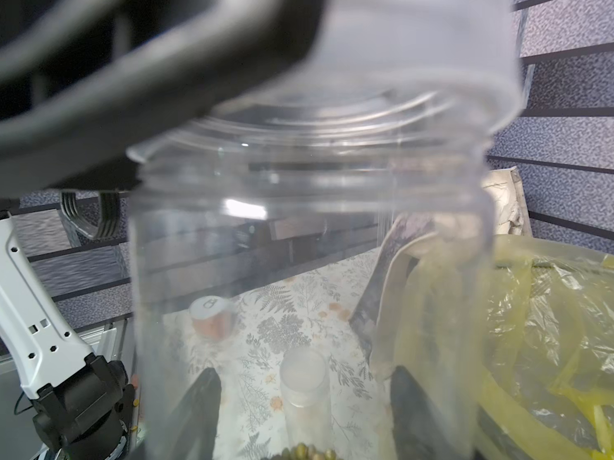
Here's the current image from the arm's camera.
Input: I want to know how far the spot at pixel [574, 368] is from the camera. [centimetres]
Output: 25.2
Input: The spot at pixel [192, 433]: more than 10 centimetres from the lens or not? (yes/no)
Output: No.
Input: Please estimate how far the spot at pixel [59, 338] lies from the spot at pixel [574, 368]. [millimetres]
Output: 536
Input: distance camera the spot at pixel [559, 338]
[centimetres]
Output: 26.0
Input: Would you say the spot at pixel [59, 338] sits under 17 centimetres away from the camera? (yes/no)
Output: No.
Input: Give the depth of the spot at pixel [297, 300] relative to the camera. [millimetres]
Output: 525
